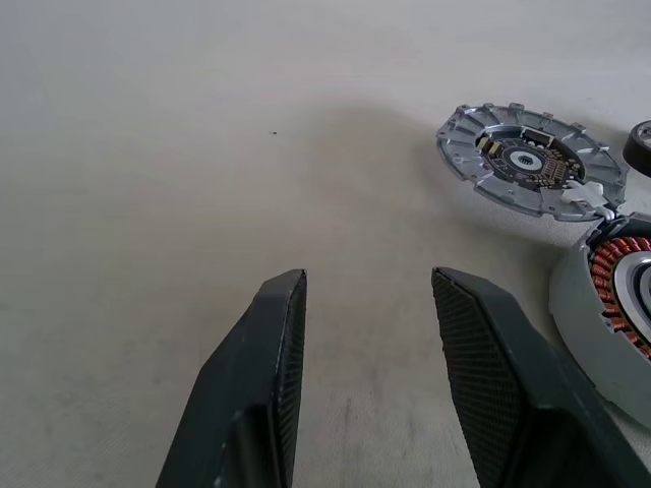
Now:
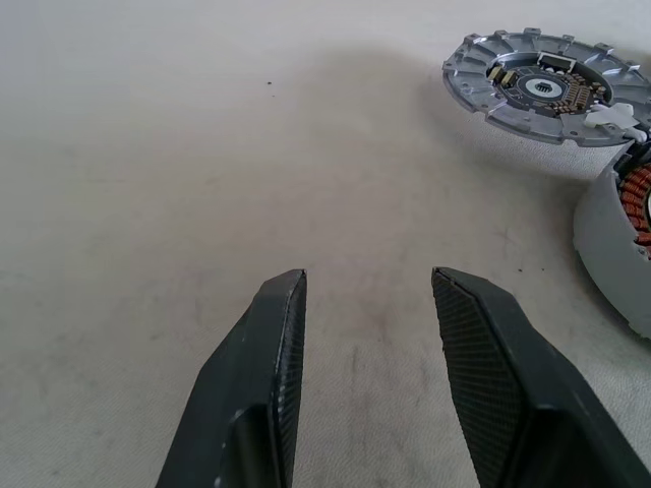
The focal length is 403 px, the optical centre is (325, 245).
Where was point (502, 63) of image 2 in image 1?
[490, 134]
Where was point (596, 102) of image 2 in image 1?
[571, 177]
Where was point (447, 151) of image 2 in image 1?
[437, 212]
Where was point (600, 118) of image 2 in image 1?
[575, 195]
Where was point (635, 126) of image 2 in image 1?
[604, 205]
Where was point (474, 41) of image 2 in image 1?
[465, 111]
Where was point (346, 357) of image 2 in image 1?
[340, 408]
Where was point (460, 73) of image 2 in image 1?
[452, 142]
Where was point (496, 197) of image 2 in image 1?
[481, 259]
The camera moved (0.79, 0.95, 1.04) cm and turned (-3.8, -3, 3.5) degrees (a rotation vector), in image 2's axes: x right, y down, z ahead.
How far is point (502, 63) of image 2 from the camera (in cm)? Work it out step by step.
Same point in image 1: (490, 134)
Lens distortion: small
With the camera's turn undone = (490, 134) rotated by (3.8, 3, -3.5) degrees = (511, 91)
Disparity in y = 91 − 63 = 28 px
Pixels from centre = 91 − 245 = -154 px
Depth = (focal length × move down − pixels from centre × move ahead) ÷ disparity = (403 × 0.95 − (-154) × 1.04) ÷ 28 = (382.85 − (-160.16)) ÷ 28 = 543.01 ÷ 28 = 19.4 cm
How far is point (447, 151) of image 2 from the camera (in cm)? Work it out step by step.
Same point in image 1: (437, 212)
Lens distortion: small
With the camera's turn undone = (437, 212) rotated by (3.8, 3, -3.5) degrees = (458, 177)
Disparity in y = 177 − 151 = 26 px
Pixels from centre = 177 − 245 = -68 px
Depth = (focal length × move down − pixels from centre × move ahead) ÷ disparity = (403 × 0.95 − (-68) × 1.04) ÷ 26 = (382.85 − (-70.72)) ÷ 26 = 453.57 ÷ 26 = 17.4 cm
